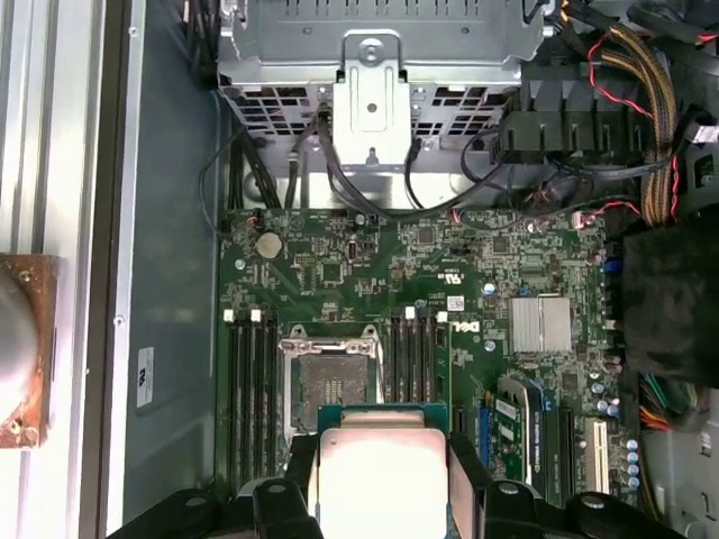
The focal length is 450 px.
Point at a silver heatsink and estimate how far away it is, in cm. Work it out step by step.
Pixel: (539, 326)
Opposite edges: (509, 324), (571, 324)
Apparent span = 571 - 509 = 62 px
Physical span ~ 4.7 cm
Distance from the camera = focal length * physical span / apparent span = 450 * 4.7 / 62 = 34.1 cm
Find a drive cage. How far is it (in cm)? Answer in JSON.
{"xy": [371, 67], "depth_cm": 27.8}
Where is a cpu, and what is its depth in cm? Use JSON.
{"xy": [382, 473], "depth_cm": 14.6}
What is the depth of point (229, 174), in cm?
37.2
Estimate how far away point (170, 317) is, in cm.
26.4
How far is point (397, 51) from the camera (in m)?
0.279
